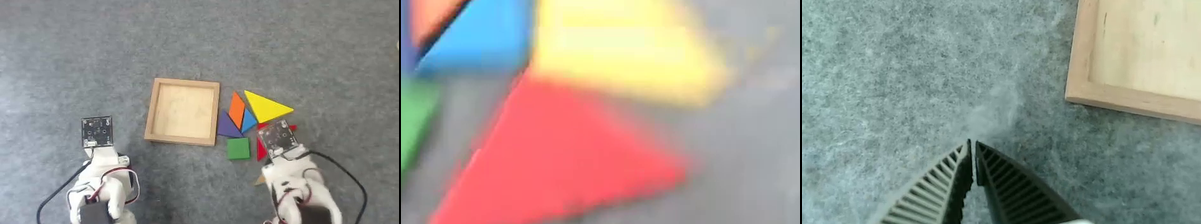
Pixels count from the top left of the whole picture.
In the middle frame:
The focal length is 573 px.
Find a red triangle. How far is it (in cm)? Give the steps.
Location: (549, 162)
Edge pixels: (518, 79), (554, 218)
Span in pixels = sqrt((554 - 518)**2 + (218 - 79)**2) = 144 px
True span ~ 4.6 cm
Depth = focal length * true span / span in pixels = 573 * 4.6 / 144 = 18.3 cm
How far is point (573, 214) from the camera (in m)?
0.183
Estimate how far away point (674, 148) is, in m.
0.201
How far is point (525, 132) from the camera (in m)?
0.178
